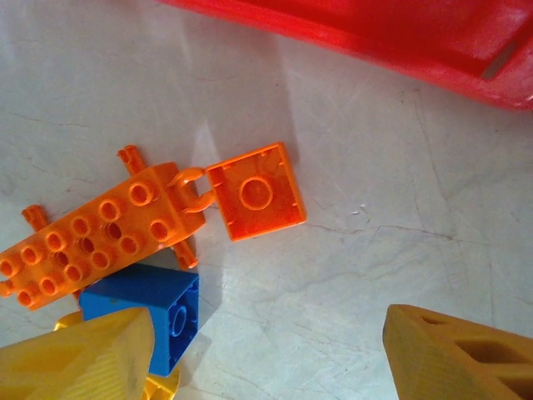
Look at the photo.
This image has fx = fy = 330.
- gripper aperture needed for the orange lego at pixel (254, 185)?
- Just about 32 millimetres.
- what's the real distance the blue brick at pixel (160, 289) to the orange lego at pixel (254, 185)
- My estimate is 60 millimetres.
- From where this photo was taken, how far away is the orange lego at pixel (254, 185)?
- The depth is 127 millimetres.
- Please tell me the depth of the blue brick at pixel (160, 289) as seen from the camera.
- Its depth is about 138 millimetres.
